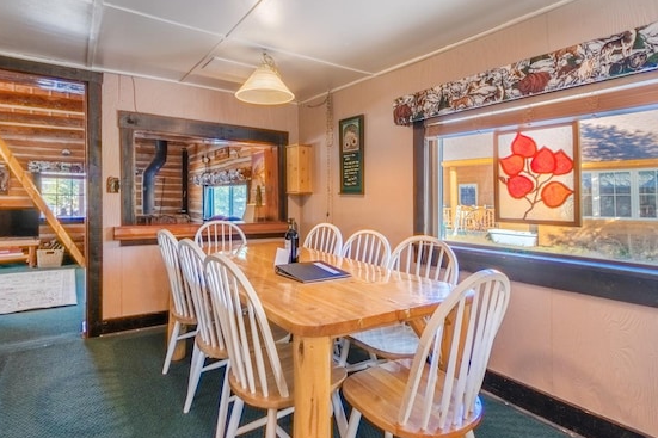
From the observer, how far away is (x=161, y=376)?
7.69 ft

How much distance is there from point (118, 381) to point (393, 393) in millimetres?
1859

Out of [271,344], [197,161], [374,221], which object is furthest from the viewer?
[197,161]

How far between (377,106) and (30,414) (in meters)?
3.08

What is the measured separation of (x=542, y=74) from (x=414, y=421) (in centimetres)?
177

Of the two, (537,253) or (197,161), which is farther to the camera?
(197,161)

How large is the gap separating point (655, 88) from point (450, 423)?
5.65ft

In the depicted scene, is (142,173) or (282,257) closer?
(282,257)

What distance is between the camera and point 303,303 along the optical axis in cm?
143

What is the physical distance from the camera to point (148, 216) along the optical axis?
3657mm

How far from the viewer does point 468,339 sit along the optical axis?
1.19m

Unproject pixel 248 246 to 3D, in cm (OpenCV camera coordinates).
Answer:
(-69, 23, 305)

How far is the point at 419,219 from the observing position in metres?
2.73

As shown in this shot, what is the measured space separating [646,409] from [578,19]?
191 centimetres

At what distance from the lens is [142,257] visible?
10.4 feet

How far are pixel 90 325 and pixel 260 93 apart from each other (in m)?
2.37

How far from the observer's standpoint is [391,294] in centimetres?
159

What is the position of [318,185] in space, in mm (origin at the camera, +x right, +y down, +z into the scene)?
(-120, -356, 3804)

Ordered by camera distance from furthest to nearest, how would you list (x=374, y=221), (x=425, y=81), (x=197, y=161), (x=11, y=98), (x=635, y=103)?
(x=197, y=161), (x=11, y=98), (x=374, y=221), (x=425, y=81), (x=635, y=103)

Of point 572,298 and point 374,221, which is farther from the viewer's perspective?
point 374,221

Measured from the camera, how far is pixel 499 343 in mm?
2296

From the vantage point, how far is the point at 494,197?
7.79ft

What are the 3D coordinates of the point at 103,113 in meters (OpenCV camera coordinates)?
(-1.91, -0.89, 2.95)
